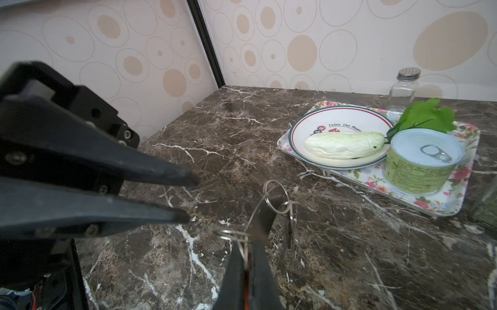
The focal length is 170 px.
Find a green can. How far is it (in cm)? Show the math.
Location: (425, 154)
Opposite edges: (415, 194), (432, 130)
Apparent size = sqrt((432 - 415)**2 + (194 - 130)**2) = 66 px
Physical size ~ 9.1 cm
Distance from the camera = focal length * physical size / apparent size = 170 * 9.1 / 66 = 23.4 cm
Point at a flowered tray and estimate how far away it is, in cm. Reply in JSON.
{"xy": [442, 203], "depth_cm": 24.2}
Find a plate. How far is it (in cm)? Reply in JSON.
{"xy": [342, 118], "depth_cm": 41.0}
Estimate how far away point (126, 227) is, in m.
0.103
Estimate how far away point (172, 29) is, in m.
0.684
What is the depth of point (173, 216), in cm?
7.4
